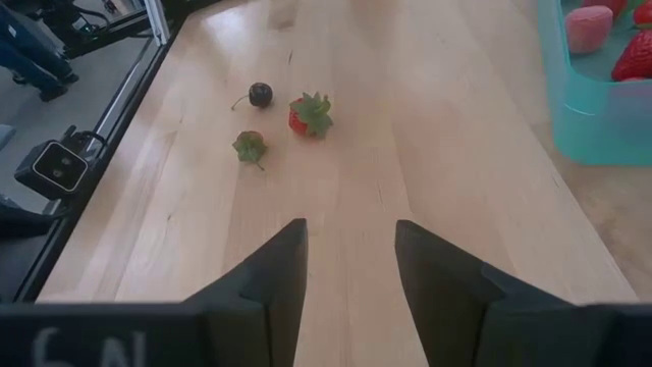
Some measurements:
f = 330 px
Along the camera's viewing axis, the spot at pixel 600,119 is 17 centimeters out.
As the crow flies, the spot at pixel 627,41 to the spot at pixel 600,119 is 14 centimeters.
The range from the camera to the spot at pixel 627,41 is 24 centimeters.
Of the spot at pixel 542,212 and the spot at pixel 440,107, the shallower in depth is the spot at pixel 542,212.
From where the picture was taken, the spot at pixel 609,225 is about 17 centimeters away.
